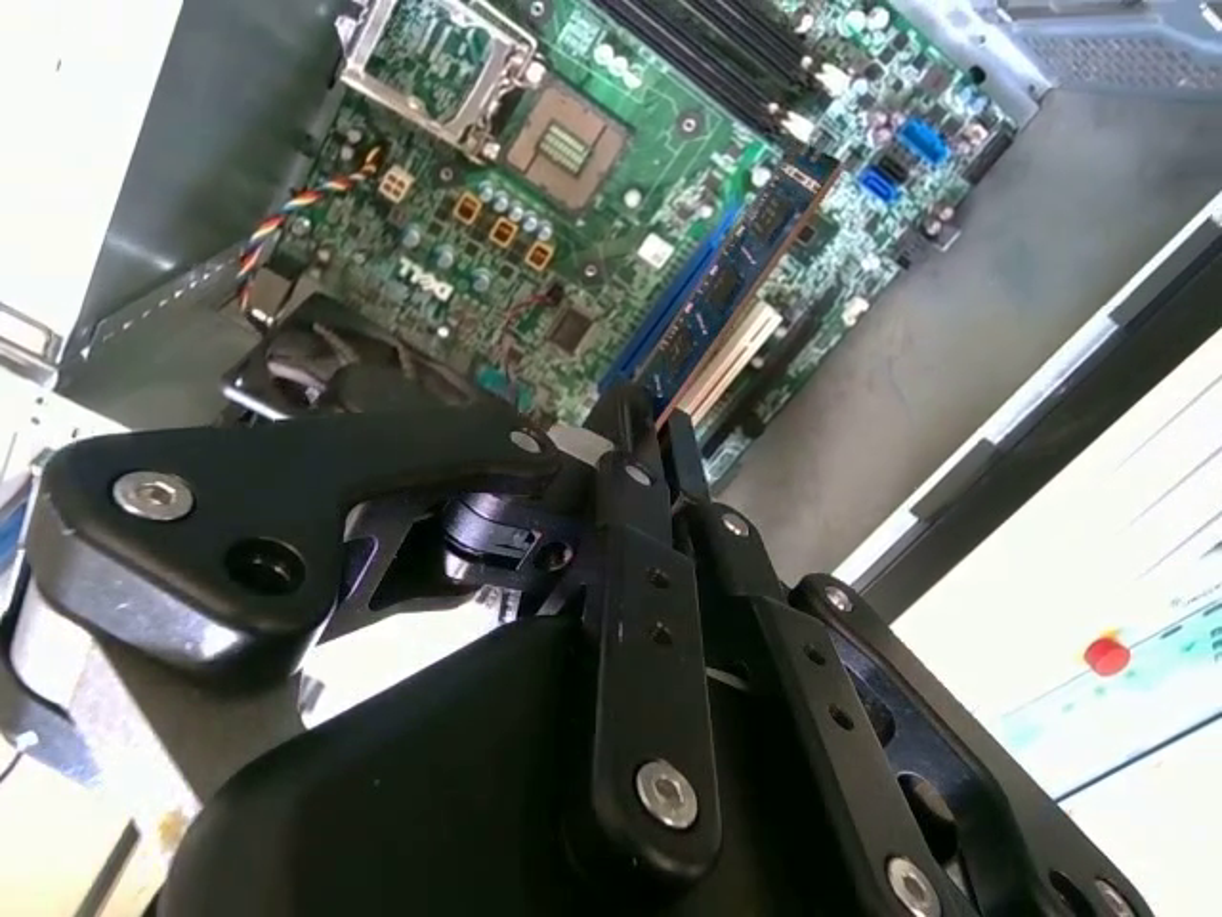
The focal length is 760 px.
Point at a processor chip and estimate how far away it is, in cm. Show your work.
Position in the image: (566, 148)
Edges: (539, 188), (590, 106)
Size in pixels = sqrt((590 - 539)**2 + (188 - 106)**2) = 97 px
True size ~ 4.0 cm
Depth = focal length * true size / size in pixels = 760 * 4.0 / 97 = 31.3 cm
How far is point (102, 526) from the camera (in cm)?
6.4
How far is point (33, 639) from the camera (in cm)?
7.1
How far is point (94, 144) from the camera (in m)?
0.187
